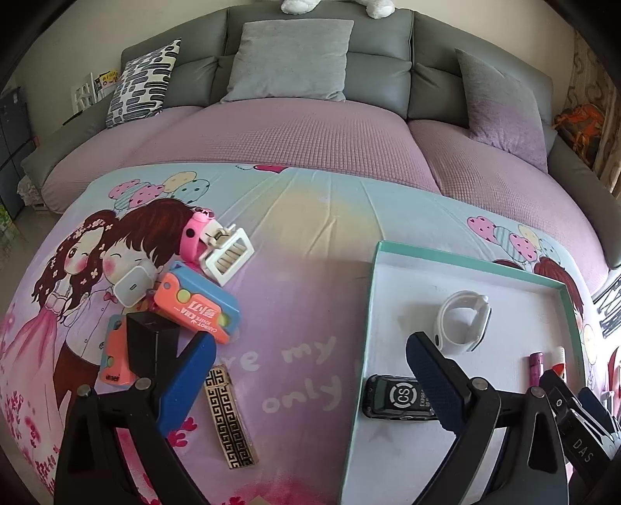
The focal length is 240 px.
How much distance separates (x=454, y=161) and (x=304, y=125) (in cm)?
35.0

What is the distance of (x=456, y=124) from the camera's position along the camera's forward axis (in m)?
0.620

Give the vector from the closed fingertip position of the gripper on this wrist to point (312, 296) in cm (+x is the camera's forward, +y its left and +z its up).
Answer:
(8.0, -0.3, 0.9)

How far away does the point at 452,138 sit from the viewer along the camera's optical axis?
520 mm

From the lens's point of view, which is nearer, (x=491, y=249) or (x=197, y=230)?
(x=197, y=230)

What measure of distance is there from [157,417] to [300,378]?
0.128 m

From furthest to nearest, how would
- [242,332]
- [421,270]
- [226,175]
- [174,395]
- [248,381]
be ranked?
[226,175] > [421,270] > [242,332] > [248,381] > [174,395]

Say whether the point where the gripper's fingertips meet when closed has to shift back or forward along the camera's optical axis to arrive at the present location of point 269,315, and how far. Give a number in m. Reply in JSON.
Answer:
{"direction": "forward", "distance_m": 0.069}

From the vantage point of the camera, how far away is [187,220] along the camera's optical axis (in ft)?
0.863

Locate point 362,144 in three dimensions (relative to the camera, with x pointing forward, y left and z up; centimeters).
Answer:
(41.7, -10.4, 24.1)

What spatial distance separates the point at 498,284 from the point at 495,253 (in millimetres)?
59

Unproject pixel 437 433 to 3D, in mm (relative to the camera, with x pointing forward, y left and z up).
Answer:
(133, -100, -130)

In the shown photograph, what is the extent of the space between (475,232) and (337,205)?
0.193m

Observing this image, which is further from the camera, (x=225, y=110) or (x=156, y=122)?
(x=156, y=122)

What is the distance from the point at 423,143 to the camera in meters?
0.541

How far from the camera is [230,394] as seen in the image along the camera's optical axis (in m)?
0.149

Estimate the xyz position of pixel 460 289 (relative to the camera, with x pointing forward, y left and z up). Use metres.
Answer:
(0.210, -0.155, -0.023)

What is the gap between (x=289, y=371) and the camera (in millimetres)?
173

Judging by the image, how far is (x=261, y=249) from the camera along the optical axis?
240 mm

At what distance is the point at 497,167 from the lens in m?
0.416

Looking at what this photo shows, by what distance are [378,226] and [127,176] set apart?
1.533 feet

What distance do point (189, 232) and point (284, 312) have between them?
106 mm

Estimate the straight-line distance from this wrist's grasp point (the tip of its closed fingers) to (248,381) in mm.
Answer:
79

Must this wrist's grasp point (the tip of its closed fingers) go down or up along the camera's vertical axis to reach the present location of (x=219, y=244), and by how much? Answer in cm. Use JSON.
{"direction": "up", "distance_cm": 5.5}

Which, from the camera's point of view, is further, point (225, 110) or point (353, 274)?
point (225, 110)

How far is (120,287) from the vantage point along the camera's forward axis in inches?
6.66

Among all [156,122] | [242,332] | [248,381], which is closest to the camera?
[248,381]
